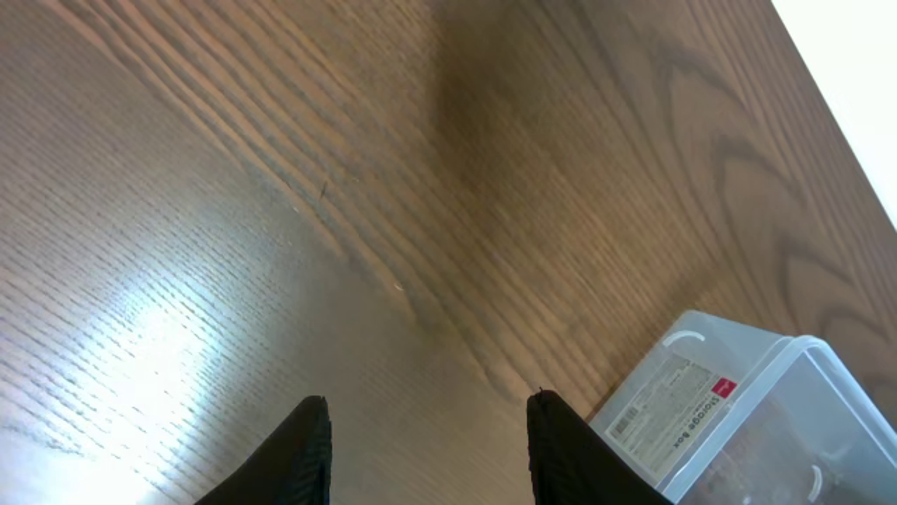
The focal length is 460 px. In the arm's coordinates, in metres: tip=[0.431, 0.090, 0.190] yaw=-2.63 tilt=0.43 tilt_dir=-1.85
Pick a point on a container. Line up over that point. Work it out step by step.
Container: pixel (751, 393)
Where the gripper would land: (350, 258)
Error right in the picture ≈ 0.218 m
Error up in the picture ≈ -0.073 m
Picture right, in the arm's axes = (cos(yaw), sin(yaw)) = (cos(-2.63), sin(-2.63)) = (-0.872, -0.490)
Picture up, in the arm's axes = (-sin(yaw), cos(yaw)) = (0.490, -0.872)
Move = error right × picture right + error up × picture up = 0.218 × (-0.872, -0.490) + (-0.073) × (0.490, -0.872) = (-0.226, -0.043) m
Target = tip + move = (0.431, 0.090) + (-0.226, -0.043) = (0.205, 0.047) m
Distance to move = √((-0.226)² + (-0.043)²) = 0.230 m
Already lined up (within 0.02 m)? 0.230 ≥ 0.02, so no
